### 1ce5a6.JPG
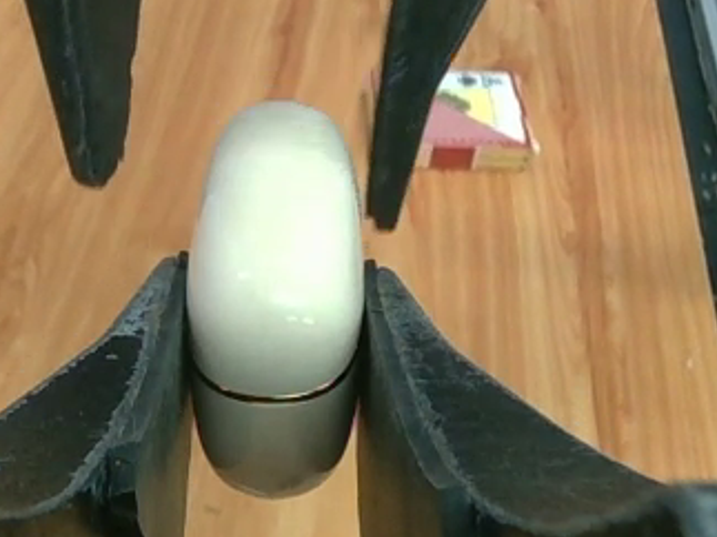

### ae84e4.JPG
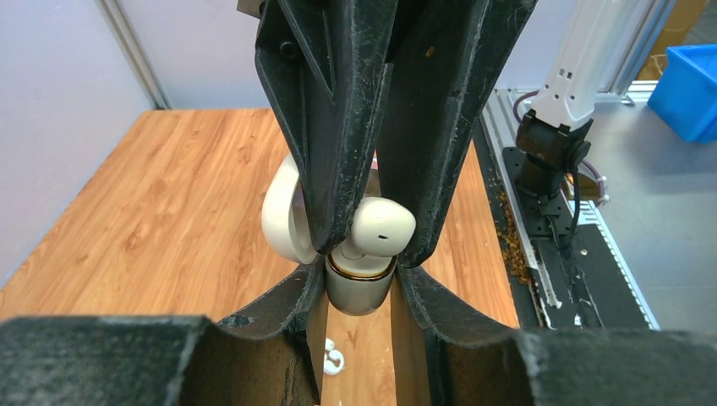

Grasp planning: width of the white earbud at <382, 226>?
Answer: about 0.015 metres
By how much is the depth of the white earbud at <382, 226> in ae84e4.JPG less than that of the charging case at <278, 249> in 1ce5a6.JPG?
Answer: 0.026 metres
